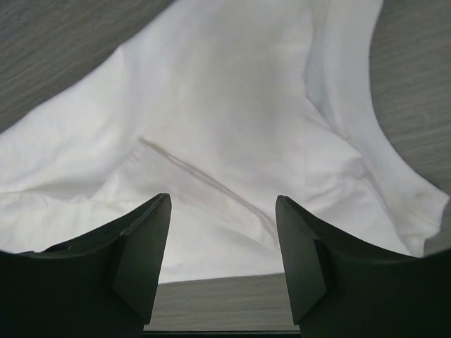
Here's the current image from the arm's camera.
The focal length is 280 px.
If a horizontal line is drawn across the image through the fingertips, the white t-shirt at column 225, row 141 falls above it.
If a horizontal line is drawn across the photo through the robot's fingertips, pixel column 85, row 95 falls above it.
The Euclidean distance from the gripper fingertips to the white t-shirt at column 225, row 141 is 9.3 centimeters.
